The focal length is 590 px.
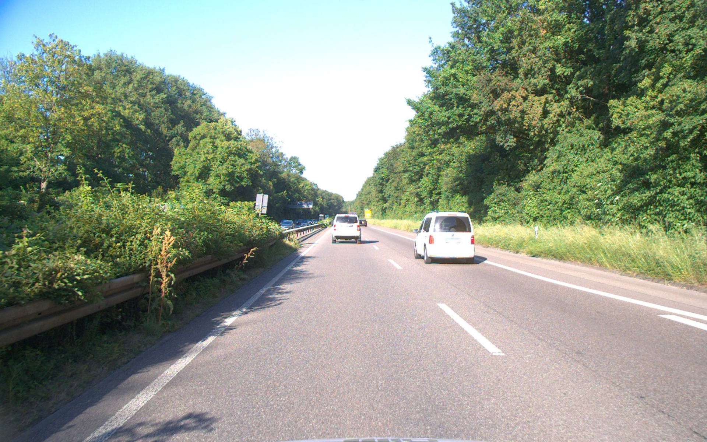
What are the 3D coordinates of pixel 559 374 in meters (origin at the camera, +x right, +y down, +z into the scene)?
(2.00, 1.49, 5.93)

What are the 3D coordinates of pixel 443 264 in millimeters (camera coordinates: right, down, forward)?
(2800, 1496, 19843)

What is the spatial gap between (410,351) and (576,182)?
24.8m

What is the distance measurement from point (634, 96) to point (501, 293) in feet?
54.7

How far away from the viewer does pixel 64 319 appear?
5.91 m

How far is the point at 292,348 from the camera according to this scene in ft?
22.8

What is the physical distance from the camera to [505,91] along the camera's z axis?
35084 millimetres

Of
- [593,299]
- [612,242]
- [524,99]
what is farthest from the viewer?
[524,99]

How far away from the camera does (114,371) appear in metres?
5.89

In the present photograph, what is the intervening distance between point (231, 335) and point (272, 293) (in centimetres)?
425

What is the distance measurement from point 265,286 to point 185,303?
3499mm

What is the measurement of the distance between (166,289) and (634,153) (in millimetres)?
21869

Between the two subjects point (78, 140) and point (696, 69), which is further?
point (78, 140)

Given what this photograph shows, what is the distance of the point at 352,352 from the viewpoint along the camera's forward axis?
6.69m

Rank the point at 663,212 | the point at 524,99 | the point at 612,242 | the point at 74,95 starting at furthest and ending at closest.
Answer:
the point at 74,95, the point at 524,99, the point at 663,212, the point at 612,242

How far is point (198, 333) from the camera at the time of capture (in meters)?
7.73

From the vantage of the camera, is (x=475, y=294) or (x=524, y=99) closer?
(x=475, y=294)

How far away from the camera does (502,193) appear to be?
43.3 m

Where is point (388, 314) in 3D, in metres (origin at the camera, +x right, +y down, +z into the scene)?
(0.47, 1.48, 9.52)

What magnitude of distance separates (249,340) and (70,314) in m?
2.17

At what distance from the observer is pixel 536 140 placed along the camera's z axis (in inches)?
1498

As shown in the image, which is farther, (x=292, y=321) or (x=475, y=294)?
(x=475, y=294)

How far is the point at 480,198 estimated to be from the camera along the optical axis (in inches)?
2063
